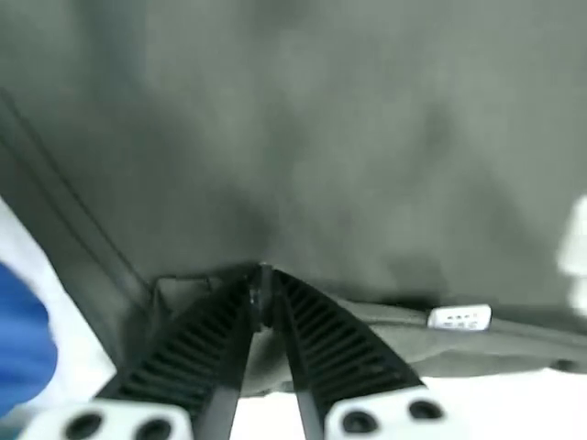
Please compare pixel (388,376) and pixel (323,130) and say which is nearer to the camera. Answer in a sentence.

From the camera's viewpoint, the closer of pixel (388,376) and pixel (323,130) is pixel (388,376).

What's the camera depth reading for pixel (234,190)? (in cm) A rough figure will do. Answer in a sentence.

The distance between the lens and pixel (234,190) is 12 cm.

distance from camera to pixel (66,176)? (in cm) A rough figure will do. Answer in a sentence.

Pixel (66,176) has a depth from the camera of 12 cm.

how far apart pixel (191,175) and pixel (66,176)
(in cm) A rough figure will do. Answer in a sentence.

distance from pixel (191,175) to pixel (66,176) is roughly 4 cm

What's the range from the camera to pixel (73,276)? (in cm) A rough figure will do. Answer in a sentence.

The image puts pixel (73,276) at a depth of 13 cm.

